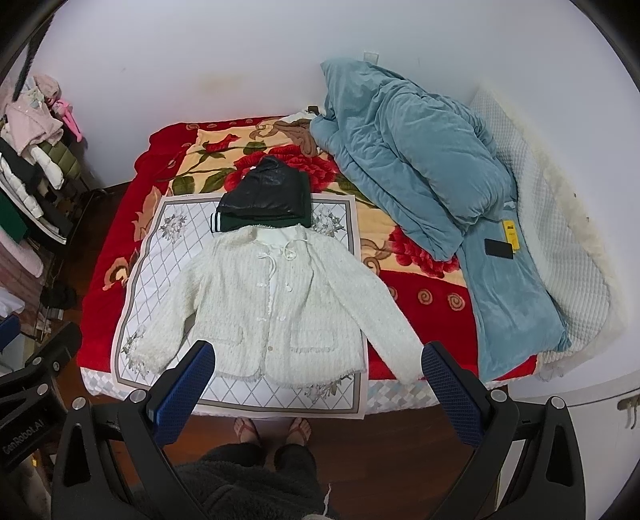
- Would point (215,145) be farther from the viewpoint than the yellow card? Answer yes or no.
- yes
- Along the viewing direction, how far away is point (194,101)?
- around 1078mm
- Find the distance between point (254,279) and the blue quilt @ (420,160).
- around 707mm
